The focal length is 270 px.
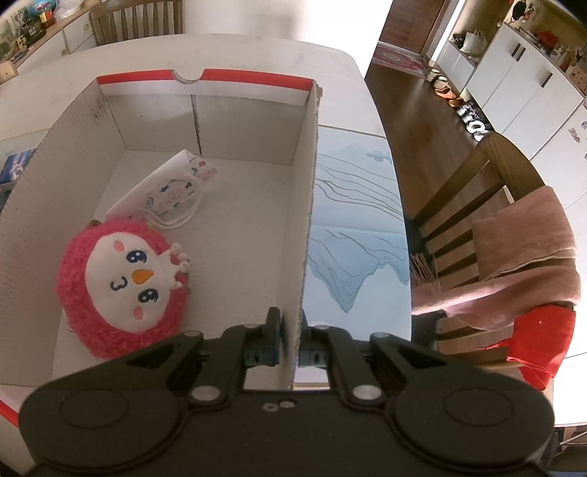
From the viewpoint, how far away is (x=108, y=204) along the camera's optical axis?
233mm

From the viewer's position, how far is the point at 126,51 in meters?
0.38

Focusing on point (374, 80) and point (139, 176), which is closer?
point (139, 176)

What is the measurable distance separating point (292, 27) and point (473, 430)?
4.340 feet

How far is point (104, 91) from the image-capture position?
0.598ft

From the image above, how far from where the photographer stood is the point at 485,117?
5.131 feet

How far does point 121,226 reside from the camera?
156 millimetres

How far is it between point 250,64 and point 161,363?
450 mm

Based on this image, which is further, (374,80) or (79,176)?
(374,80)

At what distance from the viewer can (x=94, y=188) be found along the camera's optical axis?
0.22 m

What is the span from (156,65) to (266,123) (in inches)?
12.55

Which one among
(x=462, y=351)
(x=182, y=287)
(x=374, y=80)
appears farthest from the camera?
(x=374, y=80)

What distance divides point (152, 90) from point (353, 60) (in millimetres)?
400

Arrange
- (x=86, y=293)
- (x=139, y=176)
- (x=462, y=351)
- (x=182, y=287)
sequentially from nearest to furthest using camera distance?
(x=86, y=293), (x=182, y=287), (x=139, y=176), (x=462, y=351)

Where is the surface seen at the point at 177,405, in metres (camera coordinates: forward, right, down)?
(0.049, -0.024, 0.033)

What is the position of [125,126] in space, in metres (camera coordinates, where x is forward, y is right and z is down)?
(0.226, -0.167, -0.130)

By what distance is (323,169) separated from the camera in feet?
0.94

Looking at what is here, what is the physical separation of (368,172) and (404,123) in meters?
1.60

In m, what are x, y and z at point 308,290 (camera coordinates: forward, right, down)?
(0.231, 0.018, 0.033)

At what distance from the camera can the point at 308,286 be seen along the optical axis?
233 mm

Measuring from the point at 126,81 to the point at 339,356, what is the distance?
0.26 meters

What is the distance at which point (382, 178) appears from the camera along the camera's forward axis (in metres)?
0.29

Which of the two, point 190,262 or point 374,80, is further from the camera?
point 374,80
